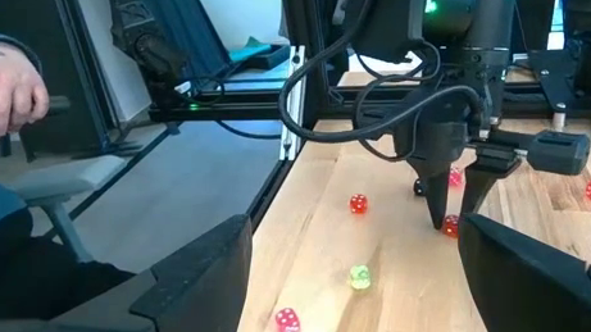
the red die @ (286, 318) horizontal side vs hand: left
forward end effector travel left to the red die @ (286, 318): 0.141 metres
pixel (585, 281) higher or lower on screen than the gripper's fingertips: lower
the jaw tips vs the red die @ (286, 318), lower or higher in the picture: higher
